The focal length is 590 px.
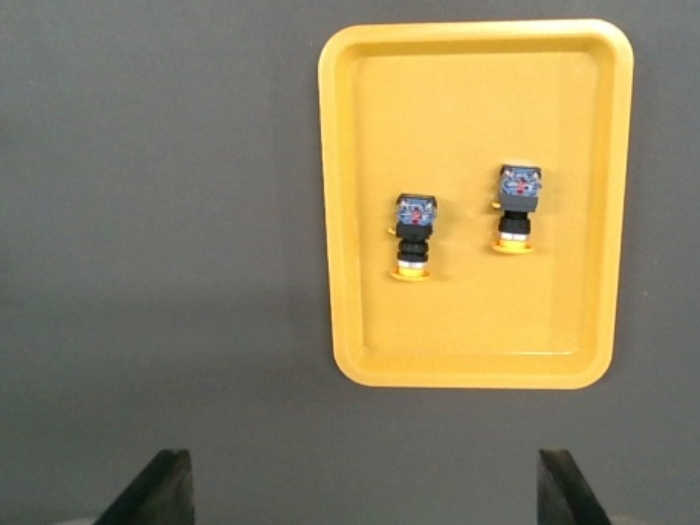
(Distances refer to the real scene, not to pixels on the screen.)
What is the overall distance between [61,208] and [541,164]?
477 mm

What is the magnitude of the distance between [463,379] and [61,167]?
1.484 ft

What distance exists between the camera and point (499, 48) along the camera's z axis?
1.666 feet

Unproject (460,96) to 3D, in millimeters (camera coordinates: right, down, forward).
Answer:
(101, -150, 529)

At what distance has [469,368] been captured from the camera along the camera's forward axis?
1.911 feet

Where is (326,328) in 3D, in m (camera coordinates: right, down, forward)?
(-0.023, 0.068, 0.611)

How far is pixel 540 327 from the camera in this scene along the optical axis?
574mm

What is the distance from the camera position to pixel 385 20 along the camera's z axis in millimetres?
524

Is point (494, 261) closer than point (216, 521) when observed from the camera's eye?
Yes

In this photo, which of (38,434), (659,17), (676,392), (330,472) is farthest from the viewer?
(38,434)

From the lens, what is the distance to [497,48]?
1.667 ft

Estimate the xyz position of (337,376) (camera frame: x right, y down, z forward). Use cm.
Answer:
(-1.3, 11.9, 62.3)

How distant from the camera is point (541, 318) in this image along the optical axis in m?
0.571

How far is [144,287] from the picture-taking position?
2.067 ft

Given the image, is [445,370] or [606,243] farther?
[445,370]

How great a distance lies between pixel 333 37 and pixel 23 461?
59.9 centimetres

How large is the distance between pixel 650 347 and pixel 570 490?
50.7 cm

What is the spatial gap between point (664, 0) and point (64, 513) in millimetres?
838

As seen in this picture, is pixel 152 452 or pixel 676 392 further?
pixel 152 452

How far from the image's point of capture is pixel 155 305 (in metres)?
0.634

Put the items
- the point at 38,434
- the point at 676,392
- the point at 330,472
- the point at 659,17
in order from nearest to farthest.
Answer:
the point at 659,17 < the point at 676,392 < the point at 330,472 < the point at 38,434

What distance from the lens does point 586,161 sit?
20.73 inches

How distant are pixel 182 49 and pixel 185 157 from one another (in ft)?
0.328
